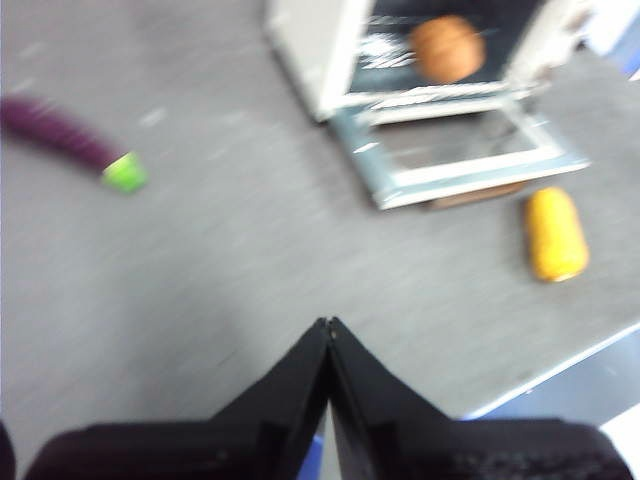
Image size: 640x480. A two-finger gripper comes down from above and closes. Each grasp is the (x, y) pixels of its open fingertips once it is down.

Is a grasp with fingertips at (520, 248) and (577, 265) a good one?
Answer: Yes

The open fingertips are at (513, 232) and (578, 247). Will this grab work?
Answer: Yes

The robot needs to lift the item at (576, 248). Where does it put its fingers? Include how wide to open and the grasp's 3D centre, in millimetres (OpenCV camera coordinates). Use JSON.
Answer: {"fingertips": [[511, 245], [586, 270]], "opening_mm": 87, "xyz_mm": [245, 20, 505]}

